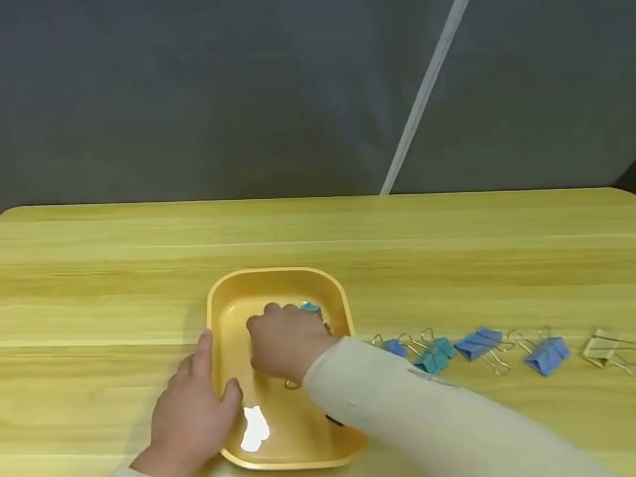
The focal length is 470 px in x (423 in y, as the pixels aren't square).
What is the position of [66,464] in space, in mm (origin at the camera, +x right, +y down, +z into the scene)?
(-267, 271, 459)

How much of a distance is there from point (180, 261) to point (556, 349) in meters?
0.474

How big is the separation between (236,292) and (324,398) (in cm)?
23.9

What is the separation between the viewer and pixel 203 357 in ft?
1.556

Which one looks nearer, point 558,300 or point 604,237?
point 558,300

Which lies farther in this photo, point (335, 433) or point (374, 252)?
point (374, 252)

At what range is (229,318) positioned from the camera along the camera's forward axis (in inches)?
22.54

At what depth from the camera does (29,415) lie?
0.483 metres

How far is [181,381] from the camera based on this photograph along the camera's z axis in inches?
18.13

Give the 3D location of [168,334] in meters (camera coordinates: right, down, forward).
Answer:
(-0.189, 0.137, 0.571)

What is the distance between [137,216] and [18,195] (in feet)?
0.607

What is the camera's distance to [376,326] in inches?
23.80

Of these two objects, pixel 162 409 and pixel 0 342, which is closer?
pixel 162 409

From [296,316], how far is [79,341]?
0.983 feet

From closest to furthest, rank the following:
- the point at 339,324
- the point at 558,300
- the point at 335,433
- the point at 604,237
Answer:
the point at 335,433 < the point at 339,324 < the point at 558,300 < the point at 604,237

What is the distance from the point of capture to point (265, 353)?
442 millimetres

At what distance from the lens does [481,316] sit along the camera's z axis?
2.074 feet

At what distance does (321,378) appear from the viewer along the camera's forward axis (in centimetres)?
37.7

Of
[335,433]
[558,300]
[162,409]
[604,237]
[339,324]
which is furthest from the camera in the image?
[604,237]

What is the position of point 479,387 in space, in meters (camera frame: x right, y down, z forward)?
(0.178, 0.188, 0.577)

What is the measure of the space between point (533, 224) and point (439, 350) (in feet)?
0.960

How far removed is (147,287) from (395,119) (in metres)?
0.412

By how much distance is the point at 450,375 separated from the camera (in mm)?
578
